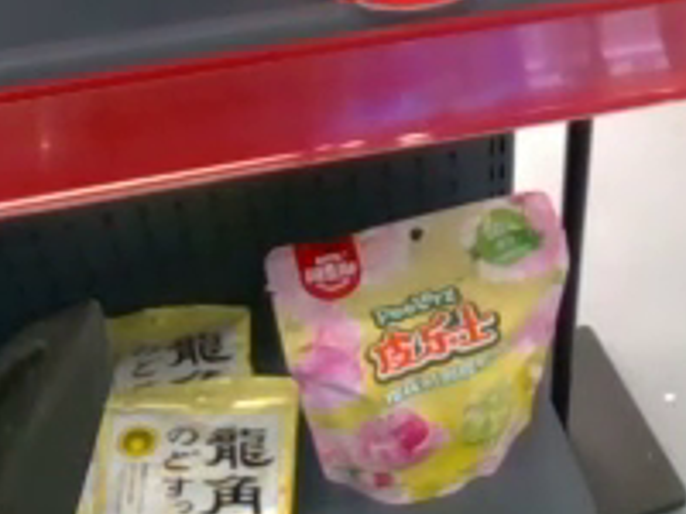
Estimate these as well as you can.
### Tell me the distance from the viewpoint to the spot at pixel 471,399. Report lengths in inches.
approximately 28.7 in

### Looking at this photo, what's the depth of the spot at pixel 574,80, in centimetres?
approximately 41.3 cm

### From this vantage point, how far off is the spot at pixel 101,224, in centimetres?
approximately 84.4 cm

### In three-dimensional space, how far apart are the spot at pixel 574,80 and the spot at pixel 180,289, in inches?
approximately 20.6 in

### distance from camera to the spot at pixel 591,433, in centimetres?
approximately 143.3 cm

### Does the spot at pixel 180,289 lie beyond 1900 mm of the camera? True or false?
false

